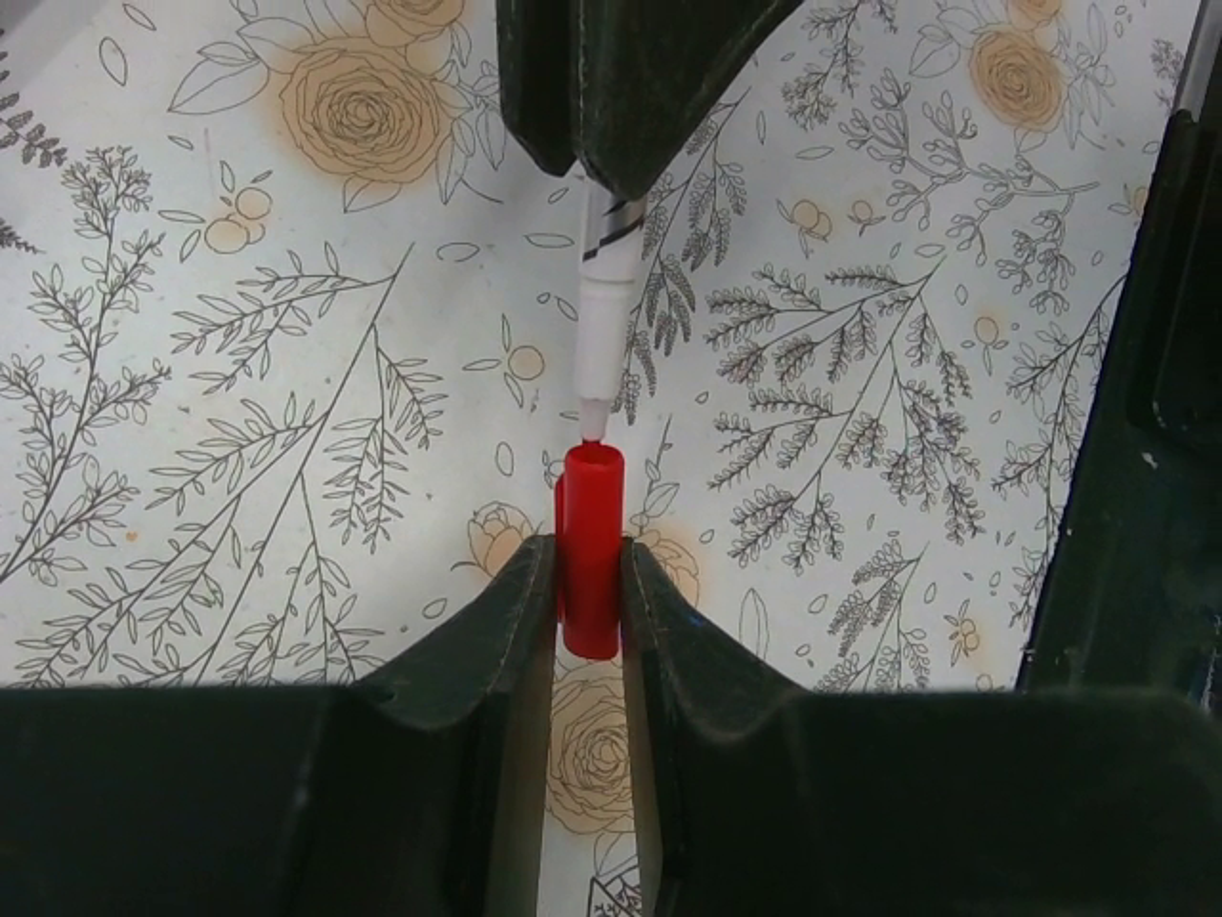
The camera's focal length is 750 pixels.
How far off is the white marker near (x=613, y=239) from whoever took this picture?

114 millimeters.

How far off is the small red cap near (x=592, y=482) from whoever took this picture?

132 millimeters.

